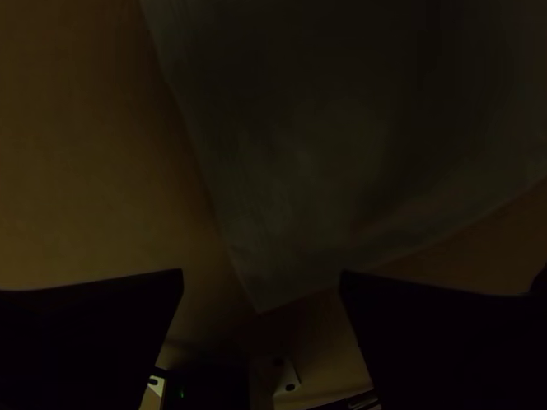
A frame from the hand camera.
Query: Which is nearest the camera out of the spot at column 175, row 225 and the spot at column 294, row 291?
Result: The spot at column 175, row 225.
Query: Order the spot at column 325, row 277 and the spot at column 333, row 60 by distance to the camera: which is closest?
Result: The spot at column 333, row 60.
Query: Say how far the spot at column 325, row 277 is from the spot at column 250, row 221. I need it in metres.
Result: 0.053 m.
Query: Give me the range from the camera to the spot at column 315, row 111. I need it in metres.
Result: 0.114 m.
